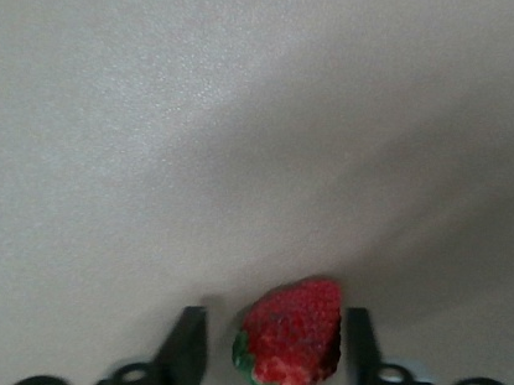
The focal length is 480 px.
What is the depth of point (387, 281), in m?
0.160
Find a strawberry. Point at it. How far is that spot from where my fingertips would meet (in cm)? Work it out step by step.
Where the fingertips would meet: pixel (274, 334), depth ≈ 16.4 cm
Strawberry: pixel (285, 348), depth ≈ 13.7 cm
Ahead = object depth - fingertip depth = 13.7 - 16.4 = -2.7 cm
Right of the fingertips ≈ 0.5 cm
Down from the fingertips ≈ -0.6 cm
Distance = √(ahead² + right² + down²) = √((-2.7)² + 0.5² + (-0.6)²) = 2.8 cm
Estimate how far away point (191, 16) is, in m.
0.152
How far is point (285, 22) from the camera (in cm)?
15.2
